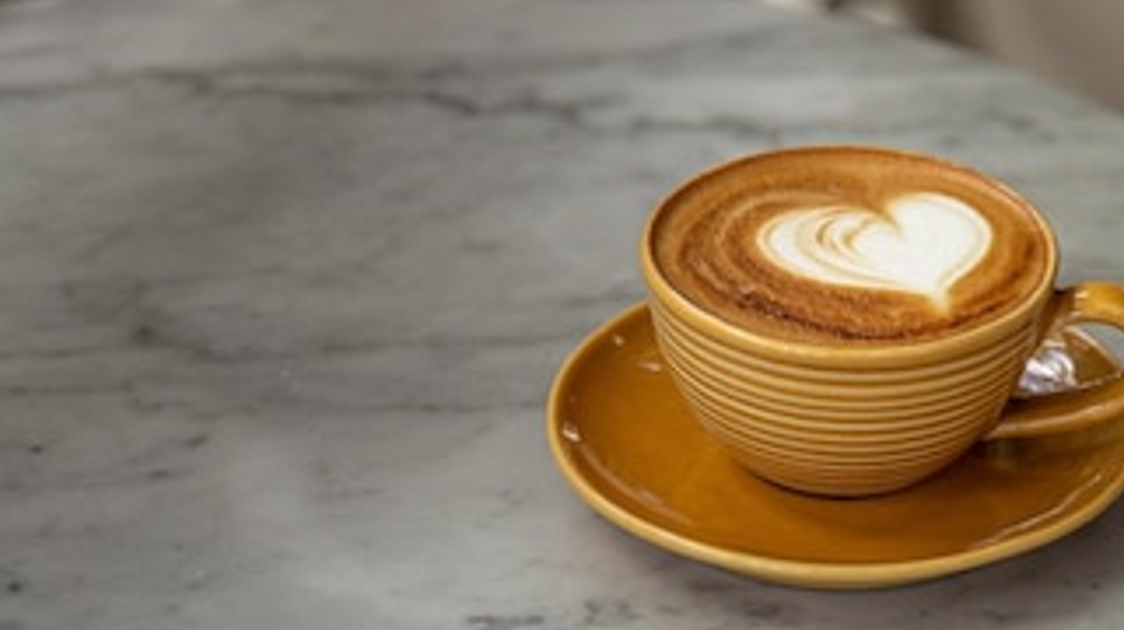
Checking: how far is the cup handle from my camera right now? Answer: 0.992 m
